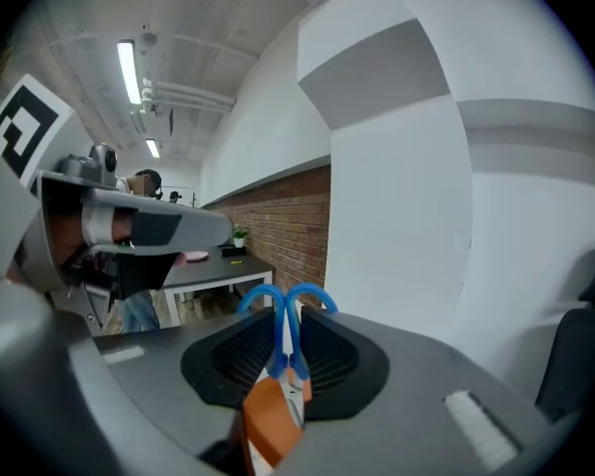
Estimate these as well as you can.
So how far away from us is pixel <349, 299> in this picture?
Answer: 47.5 cm
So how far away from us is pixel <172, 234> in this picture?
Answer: 7.5 cm
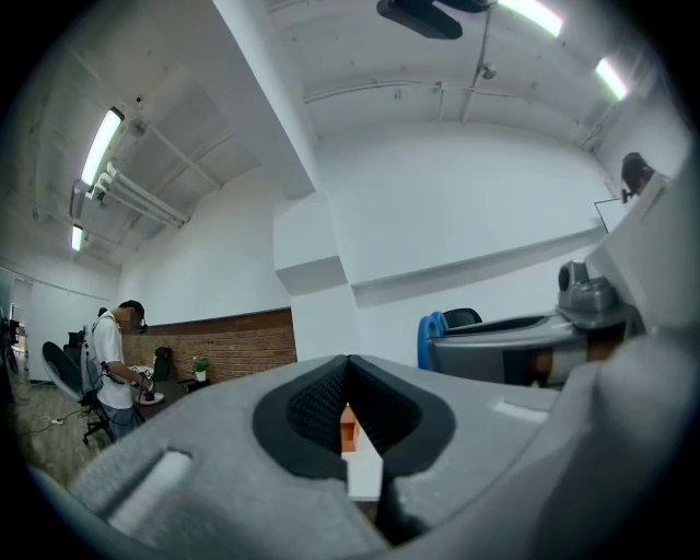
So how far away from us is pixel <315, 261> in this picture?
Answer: 91.0 cm
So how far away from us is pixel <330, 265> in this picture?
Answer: 92.5 cm
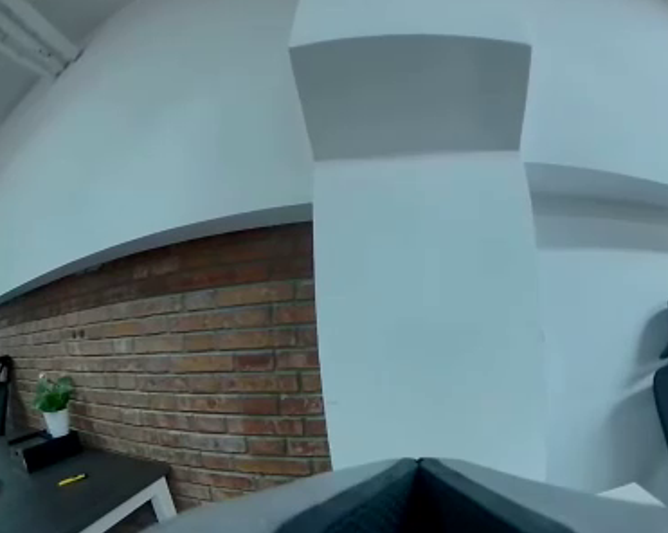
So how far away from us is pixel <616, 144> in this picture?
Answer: 41.8 cm
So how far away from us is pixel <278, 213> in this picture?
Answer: 65.7 cm
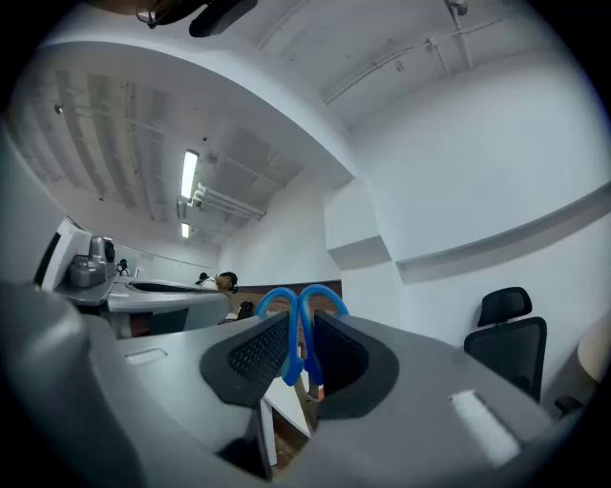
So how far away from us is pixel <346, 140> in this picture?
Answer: 127.5 cm
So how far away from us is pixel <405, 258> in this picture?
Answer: 77.4 cm
